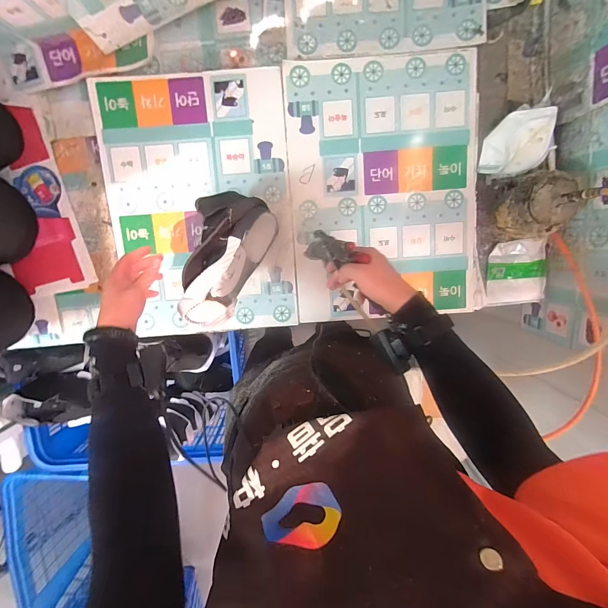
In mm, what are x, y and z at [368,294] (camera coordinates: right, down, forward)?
(94, -14, 457)

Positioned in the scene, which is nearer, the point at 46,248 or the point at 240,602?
the point at 240,602

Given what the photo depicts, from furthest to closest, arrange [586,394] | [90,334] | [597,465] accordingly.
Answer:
[586,394] → [90,334] → [597,465]

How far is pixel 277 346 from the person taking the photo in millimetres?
1186

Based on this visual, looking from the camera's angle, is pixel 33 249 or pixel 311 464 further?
pixel 33 249

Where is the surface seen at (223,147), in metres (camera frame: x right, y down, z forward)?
(-0.170, -0.330, 0.658)

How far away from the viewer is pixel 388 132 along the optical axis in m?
0.653

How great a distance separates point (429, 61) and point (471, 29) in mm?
96

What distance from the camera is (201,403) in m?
1.284

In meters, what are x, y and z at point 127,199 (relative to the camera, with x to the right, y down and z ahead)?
(-0.382, -0.225, 0.675)

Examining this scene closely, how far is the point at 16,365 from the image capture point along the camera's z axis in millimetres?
948

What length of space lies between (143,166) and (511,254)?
818 millimetres

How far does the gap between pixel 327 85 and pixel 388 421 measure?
65.1 centimetres

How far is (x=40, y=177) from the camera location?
67.9 centimetres

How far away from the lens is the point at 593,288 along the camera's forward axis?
588 millimetres

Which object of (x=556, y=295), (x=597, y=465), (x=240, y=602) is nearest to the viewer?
(x=240, y=602)

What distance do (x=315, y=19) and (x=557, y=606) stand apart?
0.871 m

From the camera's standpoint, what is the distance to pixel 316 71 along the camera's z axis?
0.633 meters

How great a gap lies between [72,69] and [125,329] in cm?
58.7

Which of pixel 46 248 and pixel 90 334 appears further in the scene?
pixel 46 248

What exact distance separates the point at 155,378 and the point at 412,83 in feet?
2.381

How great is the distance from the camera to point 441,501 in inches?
9.66

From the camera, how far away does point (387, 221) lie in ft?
2.235
